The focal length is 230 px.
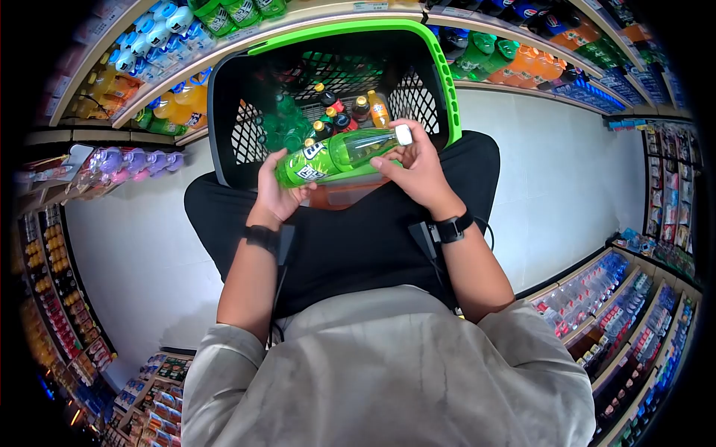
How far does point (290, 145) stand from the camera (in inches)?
28.44

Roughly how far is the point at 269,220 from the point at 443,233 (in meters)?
0.284

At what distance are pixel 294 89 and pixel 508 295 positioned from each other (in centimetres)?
81.8

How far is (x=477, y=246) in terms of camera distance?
1.029 ft

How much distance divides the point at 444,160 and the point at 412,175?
0.473 feet

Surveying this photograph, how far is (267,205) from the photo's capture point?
372mm

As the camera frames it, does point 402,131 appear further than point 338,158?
No

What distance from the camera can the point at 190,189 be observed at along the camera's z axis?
0.419 meters

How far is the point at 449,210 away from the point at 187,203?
0.545 metres

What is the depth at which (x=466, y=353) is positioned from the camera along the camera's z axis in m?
0.199

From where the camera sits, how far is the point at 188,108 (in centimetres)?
55.4

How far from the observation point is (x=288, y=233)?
362 millimetres

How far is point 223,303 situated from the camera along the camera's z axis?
12.14 inches

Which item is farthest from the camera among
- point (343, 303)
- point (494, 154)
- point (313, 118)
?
point (313, 118)

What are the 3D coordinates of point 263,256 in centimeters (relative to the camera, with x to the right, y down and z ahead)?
(-15.3, 4.6, 34.6)

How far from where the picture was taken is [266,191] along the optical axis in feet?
1.203

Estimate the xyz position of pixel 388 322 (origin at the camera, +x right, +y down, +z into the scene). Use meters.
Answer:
(0.038, 0.120, 0.272)

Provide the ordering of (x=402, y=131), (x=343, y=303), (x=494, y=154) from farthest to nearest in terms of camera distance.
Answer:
(x=494, y=154) > (x=343, y=303) > (x=402, y=131)

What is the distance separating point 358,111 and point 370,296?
586 millimetres

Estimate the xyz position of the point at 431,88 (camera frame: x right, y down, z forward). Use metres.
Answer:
(0.185, -0.356, 0.488)

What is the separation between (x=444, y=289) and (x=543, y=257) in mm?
1276

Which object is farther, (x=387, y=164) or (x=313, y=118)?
(x=313, y=118)

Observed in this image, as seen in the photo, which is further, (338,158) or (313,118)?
(313,118)
